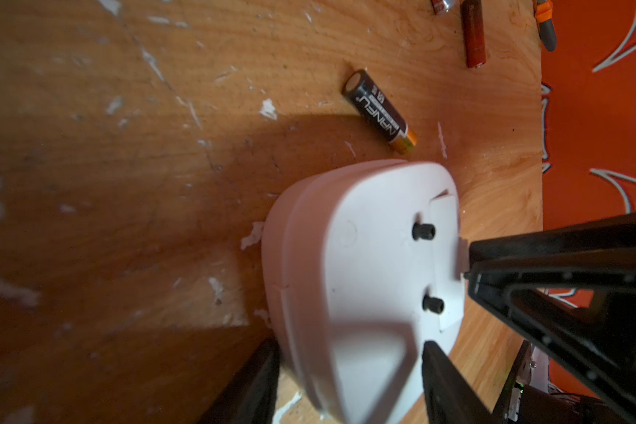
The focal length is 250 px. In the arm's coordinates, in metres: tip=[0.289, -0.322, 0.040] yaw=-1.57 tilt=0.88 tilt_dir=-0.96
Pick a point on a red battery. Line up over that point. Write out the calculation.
Red battery: pixel (473, 23)
Going straight down, the gripper lands at: (351, 353)
Gap right in the image ≈ 0.148 m
Gap up in the image ≈ 0.194 m
Image right, in the arm's axes = (cos(yaw), sin(yaw)) = (cos(-1.57), sin(-1.57)) = (0.001, -1.000)
Image up, in the arm's axes = (-sin(yaw), cos(yaw)) = (1.000, 0.001)
Move = gap right × image right + gap up × image up = 0.148 × (0.001, -1.000) + 0.194 × (1.000, 0.001) = (0.194, -0.148) m
Target = tip + move = (0.289, -0.322) + (0.194, -0.148) = (0.483, -0.470) m
Distance to move = √(0.194² + (-0.148)²) = 0.244 m
Lined up already (within 0.02 m)? 0.244 ≥ 0.02, so no
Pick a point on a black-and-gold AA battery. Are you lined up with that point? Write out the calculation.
Black-and-gold AA battery: pixel (363, 92)
Going straight down, the gripper lands at: (351, 353)
Gap right in the image ≈ 0.016 m
Gap up in the image ≈ 0.101 m
Image right, in the arm's axes = (cos(yaw), sin(yaw)) = (cos(-1.57), sin(-1.57)) = (0.001, -1.000)
Image up, in the arm's axes = (-sin(yaw), cos(yaw)) = (1.000, 0.001)
Move = gap right × image right + gap up × image up = 0.016 × (0.001, -1.000) + 0.101 × (1.000, 0.001) = (0.101, -0.016) m
Target = tip + move = (0.289, -0.322) + (0.101, -0.016) = (0.390, -0.338) m
Distance to move = √(0.101² + (-0.016)²) = 0.102 m
Lined up (within 0.02 m)? 0.102 ≥ 0.02, so no
